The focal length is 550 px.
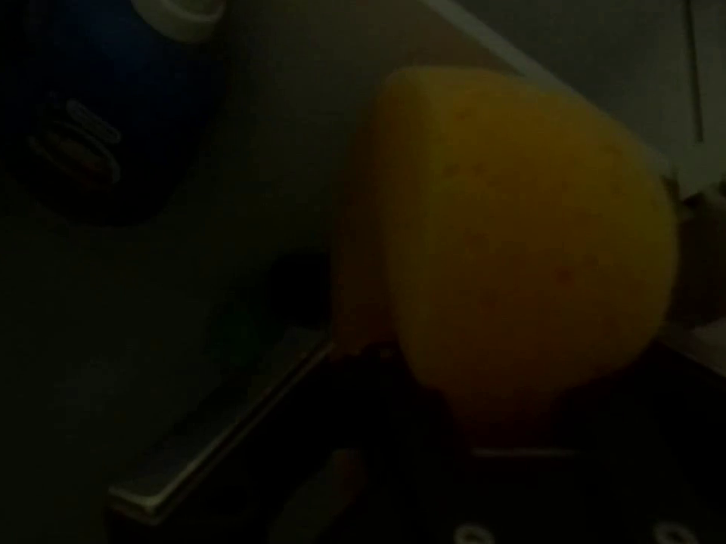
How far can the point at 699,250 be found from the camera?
151 millimetres

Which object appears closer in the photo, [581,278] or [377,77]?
[581,278]

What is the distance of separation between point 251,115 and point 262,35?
3.3 centimetres

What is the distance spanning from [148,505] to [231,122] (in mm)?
150

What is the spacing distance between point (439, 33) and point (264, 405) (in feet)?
0.366

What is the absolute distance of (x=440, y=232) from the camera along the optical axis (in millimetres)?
93

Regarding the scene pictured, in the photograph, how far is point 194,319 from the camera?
0.307m

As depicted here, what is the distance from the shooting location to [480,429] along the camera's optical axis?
10.2cm

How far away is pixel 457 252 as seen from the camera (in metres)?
0.093

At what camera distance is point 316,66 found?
0.570 ft

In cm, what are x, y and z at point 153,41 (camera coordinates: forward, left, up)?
(15.7, 6.0, 6.6)

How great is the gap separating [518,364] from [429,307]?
1.9 cm

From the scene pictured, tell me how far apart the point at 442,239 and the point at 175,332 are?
0.806ft

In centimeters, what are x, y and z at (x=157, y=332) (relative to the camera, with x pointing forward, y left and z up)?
(30.4, 11.4, -3.4)

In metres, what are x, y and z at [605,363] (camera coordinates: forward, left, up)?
(0.099, -0.043, -0.016)

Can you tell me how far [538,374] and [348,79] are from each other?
11.5 cm

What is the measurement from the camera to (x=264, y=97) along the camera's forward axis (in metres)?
0.188

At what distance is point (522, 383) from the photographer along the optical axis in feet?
0.327

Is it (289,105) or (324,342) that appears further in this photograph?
(289,105)

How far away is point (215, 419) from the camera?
10.3cm

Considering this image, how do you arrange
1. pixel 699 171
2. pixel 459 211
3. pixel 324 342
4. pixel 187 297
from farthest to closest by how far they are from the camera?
pixel 187 297
pixel 699 171
pixel 324 342
pixel 459 211

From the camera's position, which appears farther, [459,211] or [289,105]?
[289,105]

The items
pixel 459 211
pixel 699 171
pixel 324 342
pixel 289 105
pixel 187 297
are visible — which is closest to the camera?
pixel 459 211
